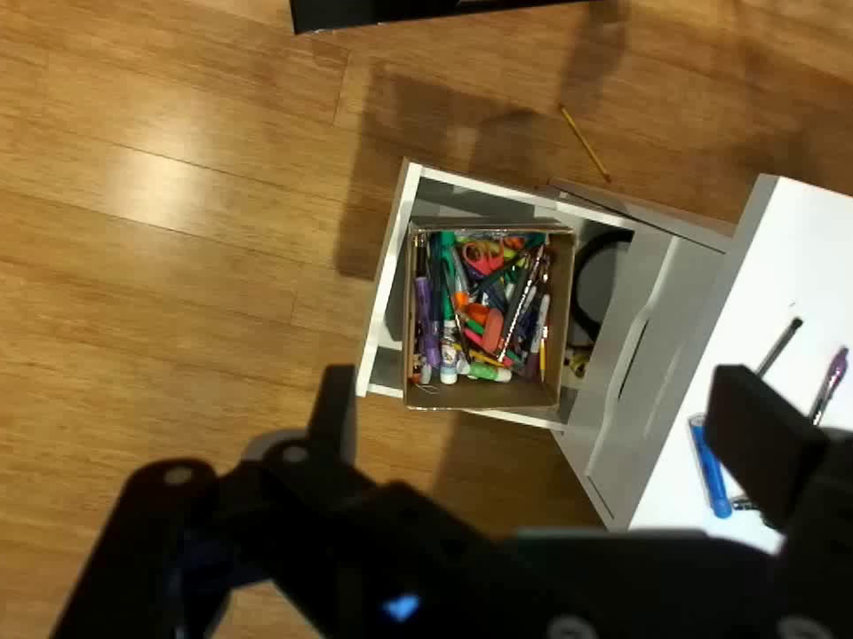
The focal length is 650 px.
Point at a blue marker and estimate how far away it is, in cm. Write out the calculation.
Pixel: (721, 502)
Edges: (696, 413), (724, 517)
Apparent size = sqrt((724 - 696)^2 + (517 - 413)^2) = 108 px
Real size: about 11.5 cm
Depth = focal length * real size / apparent size = 650 * 11.5 / 108 = 69.2 cm
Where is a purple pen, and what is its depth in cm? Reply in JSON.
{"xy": [836, 371], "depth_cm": 64.3}
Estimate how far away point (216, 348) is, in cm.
138.9
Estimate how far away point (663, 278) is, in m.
0.776
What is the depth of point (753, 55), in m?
1.274
